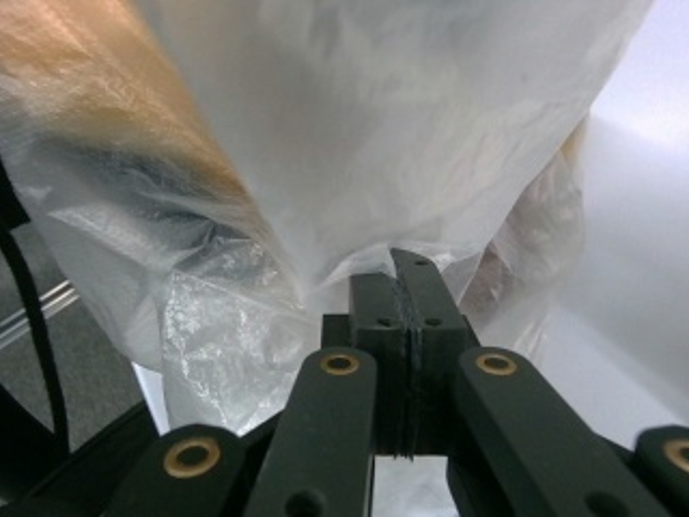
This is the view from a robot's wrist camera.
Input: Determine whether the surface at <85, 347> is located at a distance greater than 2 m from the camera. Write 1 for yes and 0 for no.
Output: 0
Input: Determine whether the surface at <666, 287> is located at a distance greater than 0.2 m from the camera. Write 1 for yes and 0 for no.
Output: 0
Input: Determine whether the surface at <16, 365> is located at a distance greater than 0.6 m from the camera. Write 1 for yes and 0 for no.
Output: 1
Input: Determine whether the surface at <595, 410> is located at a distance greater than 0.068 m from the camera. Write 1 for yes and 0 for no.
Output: 1
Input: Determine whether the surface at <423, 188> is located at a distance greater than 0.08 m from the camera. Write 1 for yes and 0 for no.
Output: 1
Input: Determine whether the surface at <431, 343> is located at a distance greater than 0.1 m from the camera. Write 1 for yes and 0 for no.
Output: 0
